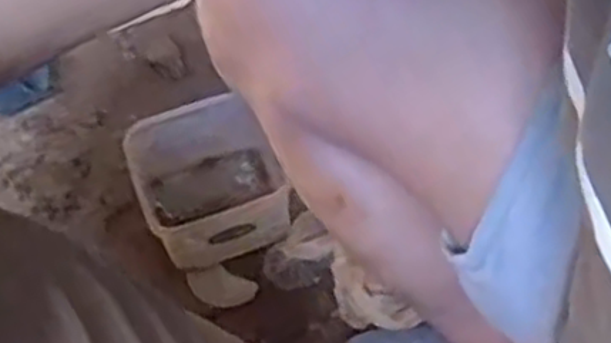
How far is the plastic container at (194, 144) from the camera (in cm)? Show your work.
Edges: (183, 106), (237, 257)
True size ≈ 15.5 cm
Apparent size = √((237 − 183)² + (257 − 106)²) = 160 px
Focal length ≈ 910 px
Depth = focal length × true size / apparent size = 910 × 15.5 / 160 = 88.2 cm
